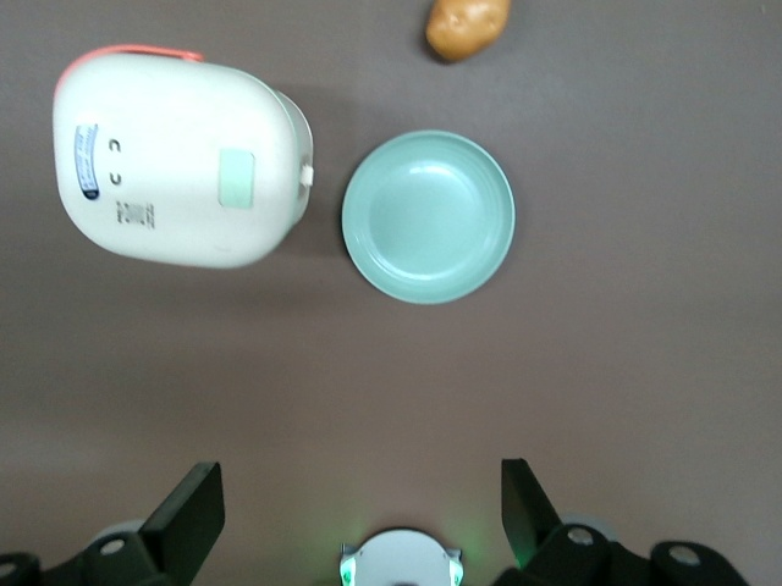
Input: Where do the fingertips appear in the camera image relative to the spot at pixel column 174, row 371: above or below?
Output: below
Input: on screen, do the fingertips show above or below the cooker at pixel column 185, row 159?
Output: below
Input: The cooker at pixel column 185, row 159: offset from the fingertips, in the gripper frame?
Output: 0.154 meters left; 0.130 meters up; 0.223 meters forward
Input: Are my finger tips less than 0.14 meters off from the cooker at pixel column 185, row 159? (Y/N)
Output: N
